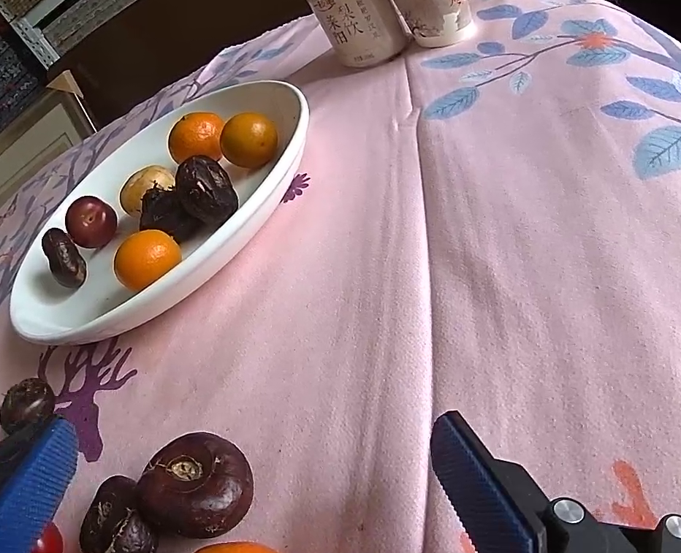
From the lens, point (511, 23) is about 28.8 centimeters away.
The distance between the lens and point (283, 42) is 48.6 centimeters.
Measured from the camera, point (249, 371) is 18.6 centimeters away.
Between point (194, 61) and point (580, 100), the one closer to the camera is point (580, 100).
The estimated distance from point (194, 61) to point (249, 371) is 110.9 centimeters.
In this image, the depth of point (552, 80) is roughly 22.3 centimeters.
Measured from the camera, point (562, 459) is 11.5 centimeters away.
